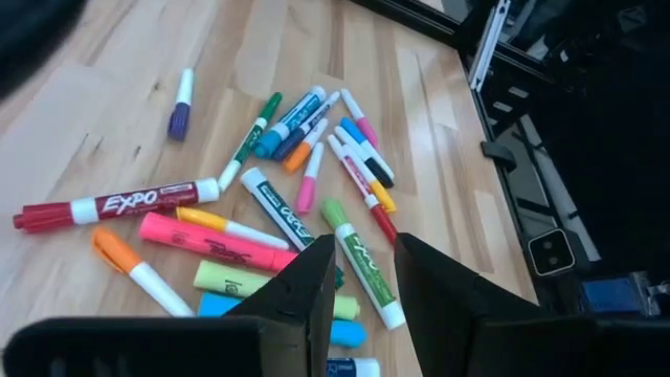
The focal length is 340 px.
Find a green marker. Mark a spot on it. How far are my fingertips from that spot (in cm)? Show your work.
Where the fingertips would meet: pixel (368, 250), depth ≈ 11.0 cm
Green marker: pixel (360, 261), depth ≈ 28.5 cm
Forward = object depth - fingertip depth = 28.5 - 11.0 = 17.5 cm
Right of the fingertips ≈ 1.0 cm
Down from the fingertips ≈ 3.9 cm
Total distance = √(forward² + right² + down²) = √(17.5² + 1.0² + 3.9²) = 18.0 cm
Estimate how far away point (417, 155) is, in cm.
41.4
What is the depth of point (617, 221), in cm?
192.6
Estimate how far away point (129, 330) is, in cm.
3.5
